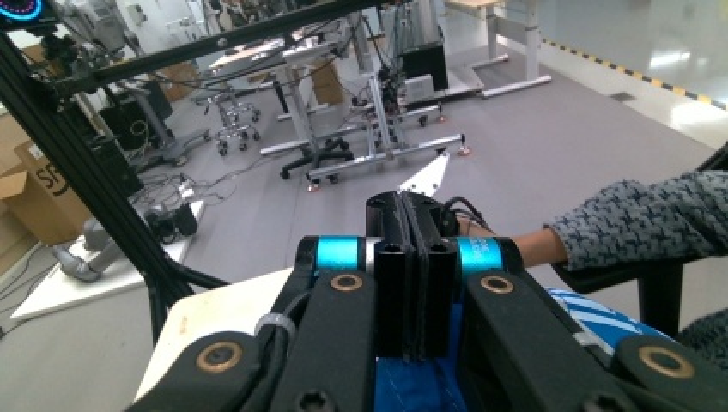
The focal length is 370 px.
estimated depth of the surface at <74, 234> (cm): 244.0
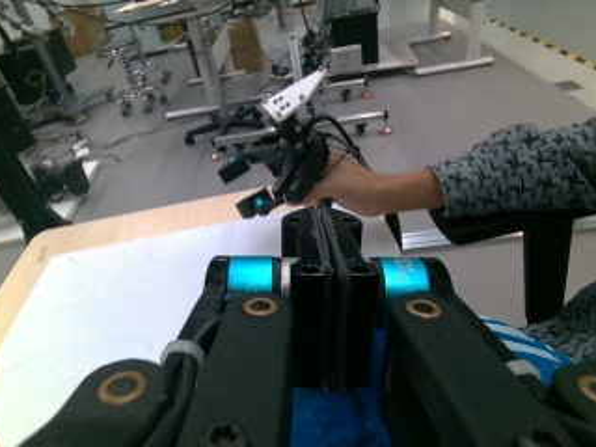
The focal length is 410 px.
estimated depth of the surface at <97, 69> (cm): 401.9
